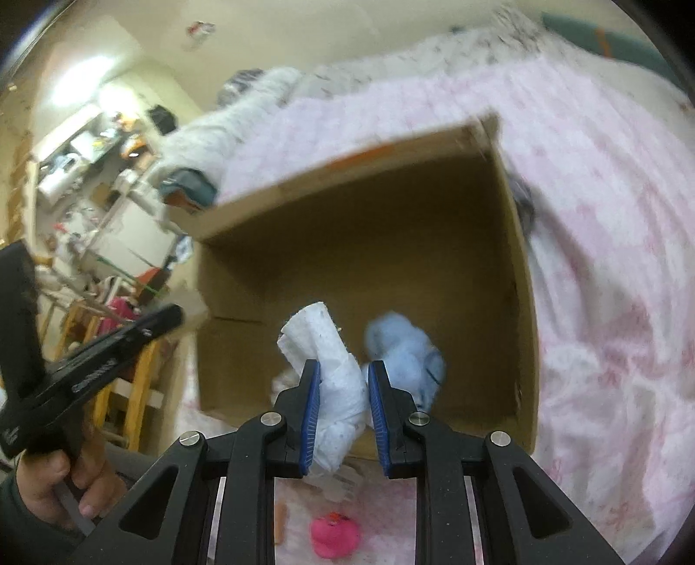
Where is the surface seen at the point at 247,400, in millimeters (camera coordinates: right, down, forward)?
(-113, 114, 281)

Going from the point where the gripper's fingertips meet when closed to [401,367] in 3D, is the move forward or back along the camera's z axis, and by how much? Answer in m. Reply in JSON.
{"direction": "forward", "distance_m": 0.032}

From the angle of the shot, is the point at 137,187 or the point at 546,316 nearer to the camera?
the point at 546,316

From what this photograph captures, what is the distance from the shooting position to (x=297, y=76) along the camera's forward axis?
86.7cm

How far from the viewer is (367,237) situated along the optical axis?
10.67 inches

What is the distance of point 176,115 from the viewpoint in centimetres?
222.8

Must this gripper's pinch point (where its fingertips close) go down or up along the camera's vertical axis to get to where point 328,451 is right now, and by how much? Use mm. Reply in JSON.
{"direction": "down", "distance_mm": 32}

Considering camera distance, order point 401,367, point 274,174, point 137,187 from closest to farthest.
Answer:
point 401,367, point 274,174, point 137,187

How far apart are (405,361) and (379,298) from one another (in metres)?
0.10

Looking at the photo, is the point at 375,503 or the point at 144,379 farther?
the point at 144,379

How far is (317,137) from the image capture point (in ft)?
2.02

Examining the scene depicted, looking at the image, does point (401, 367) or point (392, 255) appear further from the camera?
point (392, 255)

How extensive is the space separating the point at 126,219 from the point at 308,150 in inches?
96.74

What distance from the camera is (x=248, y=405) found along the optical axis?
0.27 metres

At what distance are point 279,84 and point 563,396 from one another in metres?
1.29

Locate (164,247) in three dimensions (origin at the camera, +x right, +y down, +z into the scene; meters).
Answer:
(-1.883, -0.561, 2.290)

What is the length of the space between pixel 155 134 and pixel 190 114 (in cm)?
65.7

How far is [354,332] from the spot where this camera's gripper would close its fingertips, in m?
0.14

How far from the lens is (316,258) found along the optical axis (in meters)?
0.30

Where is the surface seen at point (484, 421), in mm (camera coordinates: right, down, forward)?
(106, 92, 170)

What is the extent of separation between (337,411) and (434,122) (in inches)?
20.58

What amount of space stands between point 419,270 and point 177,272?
233.4cm

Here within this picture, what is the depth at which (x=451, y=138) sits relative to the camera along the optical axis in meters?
0.26

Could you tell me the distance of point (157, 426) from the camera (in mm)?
1133

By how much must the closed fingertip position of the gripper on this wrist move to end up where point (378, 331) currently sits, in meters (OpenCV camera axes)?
(0.024, -0.014, 0.067)

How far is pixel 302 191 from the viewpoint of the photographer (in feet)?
0.61

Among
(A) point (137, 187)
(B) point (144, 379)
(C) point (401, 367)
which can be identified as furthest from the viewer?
(A) point (137, 187)
